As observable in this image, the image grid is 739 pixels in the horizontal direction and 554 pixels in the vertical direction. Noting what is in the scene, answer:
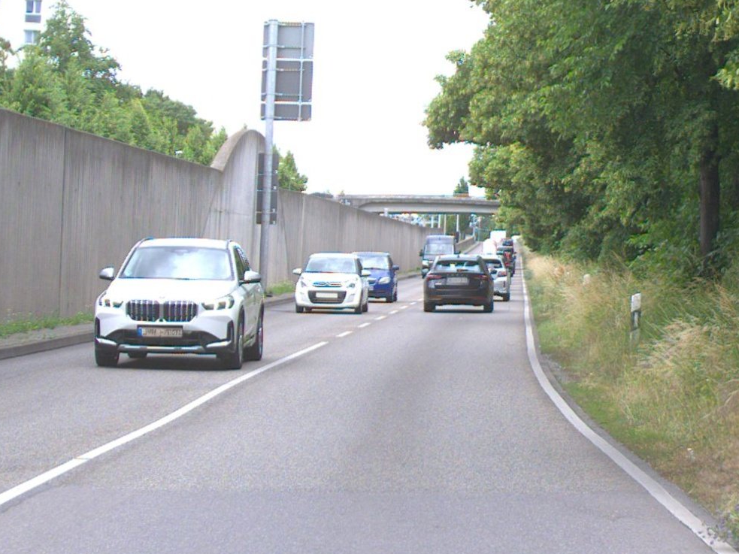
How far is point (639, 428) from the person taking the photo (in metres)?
21.5

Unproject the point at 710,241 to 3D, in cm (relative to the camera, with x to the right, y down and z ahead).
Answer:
(508, -52, 3837)

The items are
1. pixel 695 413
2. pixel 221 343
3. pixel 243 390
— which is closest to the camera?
pixel 695 413

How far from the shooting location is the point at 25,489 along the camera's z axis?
52.2 feet

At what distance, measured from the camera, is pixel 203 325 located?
32.3 metres

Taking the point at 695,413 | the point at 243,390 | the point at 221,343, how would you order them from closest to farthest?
the point at 695,413
the point at 243,390
the point at 221,343

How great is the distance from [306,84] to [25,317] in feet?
121

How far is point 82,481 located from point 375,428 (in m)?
5.36

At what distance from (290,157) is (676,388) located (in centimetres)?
5019

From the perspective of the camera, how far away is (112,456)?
18640 mm

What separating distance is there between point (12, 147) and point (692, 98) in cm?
974

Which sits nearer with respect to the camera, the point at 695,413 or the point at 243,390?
the point at 695,413

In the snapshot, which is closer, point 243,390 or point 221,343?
point 243,390

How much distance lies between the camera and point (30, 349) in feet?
111

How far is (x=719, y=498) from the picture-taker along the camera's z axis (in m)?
15.7

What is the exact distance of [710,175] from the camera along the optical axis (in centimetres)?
3837

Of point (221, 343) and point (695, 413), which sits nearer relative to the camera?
point (695, 413)

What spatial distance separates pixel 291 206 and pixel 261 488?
57925 millimetres

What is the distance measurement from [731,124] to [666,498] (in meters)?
20.1

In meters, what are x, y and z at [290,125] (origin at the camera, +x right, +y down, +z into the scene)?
(-2.28, -4.33, 74.03)

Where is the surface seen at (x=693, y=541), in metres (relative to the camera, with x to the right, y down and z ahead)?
(1.70, 1.38, 13.51)

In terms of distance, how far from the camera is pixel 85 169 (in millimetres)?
43206

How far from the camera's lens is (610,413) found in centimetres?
2376
